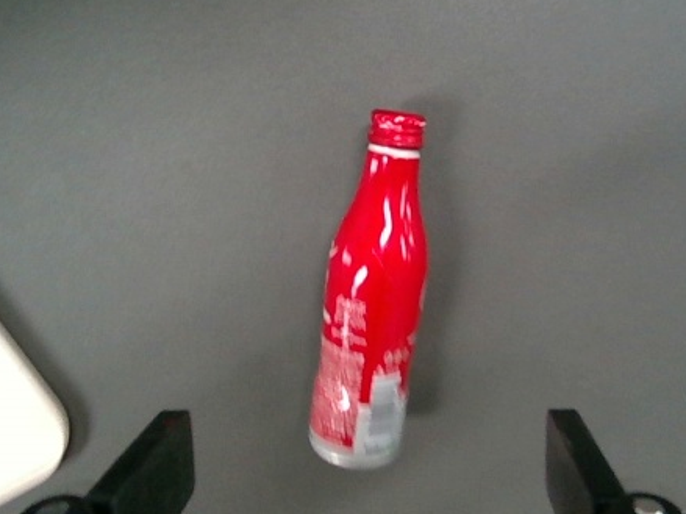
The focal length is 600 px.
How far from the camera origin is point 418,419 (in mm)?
362

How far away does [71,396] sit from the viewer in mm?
378

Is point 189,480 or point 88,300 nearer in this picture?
point 189,480

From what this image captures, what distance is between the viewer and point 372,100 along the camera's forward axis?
318mm

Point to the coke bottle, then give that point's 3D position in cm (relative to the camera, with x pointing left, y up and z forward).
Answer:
[369, 308], at (-1.3, -2.4, 29.1)

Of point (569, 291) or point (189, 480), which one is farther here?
point (569, 291)

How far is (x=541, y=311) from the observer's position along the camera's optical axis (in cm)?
34.0

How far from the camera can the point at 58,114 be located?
13.25 inches

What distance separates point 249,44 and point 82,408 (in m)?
0.236

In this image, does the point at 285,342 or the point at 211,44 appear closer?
the point at 211,44

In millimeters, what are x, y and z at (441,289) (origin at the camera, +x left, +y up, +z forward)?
(-57, -19, 343)

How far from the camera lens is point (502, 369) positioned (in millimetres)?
350

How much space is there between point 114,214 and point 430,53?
0.643 ft

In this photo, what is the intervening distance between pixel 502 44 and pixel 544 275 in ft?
0.427

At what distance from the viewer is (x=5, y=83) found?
336 mm

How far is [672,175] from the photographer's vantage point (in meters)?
0.311

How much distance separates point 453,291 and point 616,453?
142mm

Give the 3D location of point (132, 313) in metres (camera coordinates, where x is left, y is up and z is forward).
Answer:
(0.121, -0.032, 0.363)
